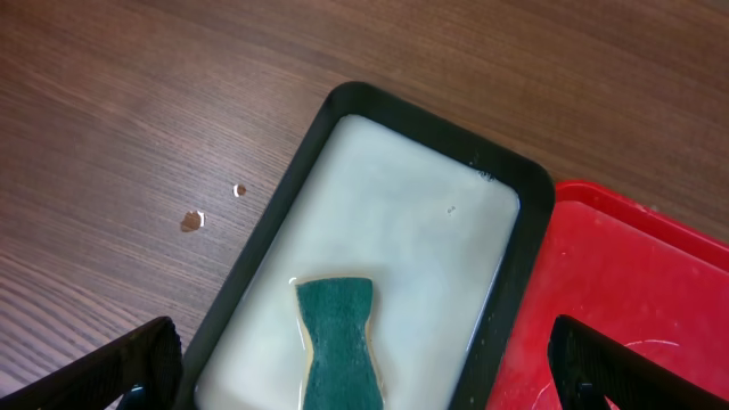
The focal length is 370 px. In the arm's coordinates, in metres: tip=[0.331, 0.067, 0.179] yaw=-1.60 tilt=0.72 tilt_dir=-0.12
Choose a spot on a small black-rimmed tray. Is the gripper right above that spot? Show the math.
Small black-rimmed tray: at (411, 206)
Going straight down, the gripper lands at: (344, 317)
Offset right in the picture ~ 0.053 m
Offset up in the picture ~ 0.087 m
Picture right, in the arm's axes = (cos(yaw), sin(yaw)) = (cos(-1.60), sin(-1.60)) = (-0.029, -1.000)
Picture up, in the arm's axes = (-sin(yaw), cos(yaw)) = (1.000, -0.029)
Move = offset right * picture right + offset up * picture up = 0.053 * (-0.029, -1.000) + 0.087 * (1.000, -0.029) = (0.085, -0.056) m
Goal = tip + move = (0.331, 0.067) + (0.085, -0.056) = (0.416, 0.011) m
Distance to move = sqrt(0.085**2 + (-0.056)**2) = 0.102 m
Lined up (within 0.02 m)? 0.102 >= 0.02, so no
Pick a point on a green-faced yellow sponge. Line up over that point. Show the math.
Green-faced yellow sponge: at (335, 300)
Going straight down, the gripper lands at: (344, 317)
Offset right in the picture ~ -0.006 m
Offset up in the picture ~ 0.012 m
Picture right, in the arm's axes = (cos(yaw), sin(yaw)) = (cos(-1.60), sin(-1.60)) = (-0.029, -1.000)
Picture up, in the arm's axes = (-sin(yaw), cos(yaw)) = (1.000, -0.029)
Move = offset right * picture right + offset up * picture up = -0.006 * (-0.029, -1.000) + 0.012 * (1.000, -0.029) = (0.012, 0.006) m
Goal = tip + move = (0.331, 0.067) + (0.012, 0.006) = (0.343, 0.073) m
Distance to move = sqrt(0.012**2 + 0.006**2) = 0.013 m
Already lined up (within 0.02 m)? 0.013 < 0.02, so yes
